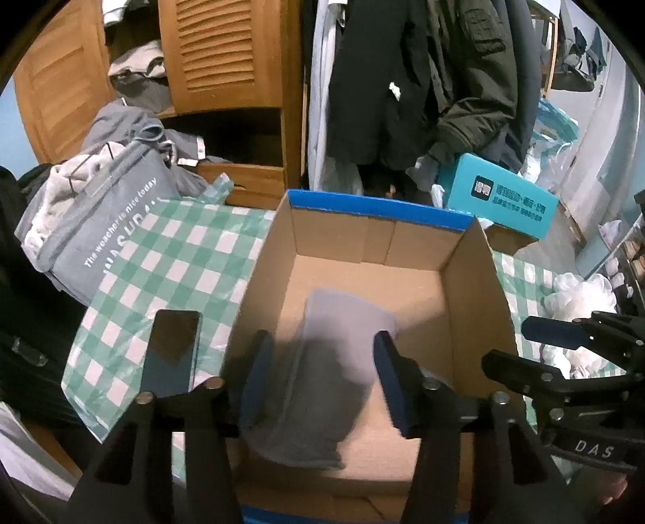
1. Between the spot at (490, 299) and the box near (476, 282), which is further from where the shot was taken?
The more distant is the box near (476, 282).
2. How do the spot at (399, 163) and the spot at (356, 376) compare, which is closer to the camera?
Going with the spot at (356, 376).
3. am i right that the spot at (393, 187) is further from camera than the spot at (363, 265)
Yes.
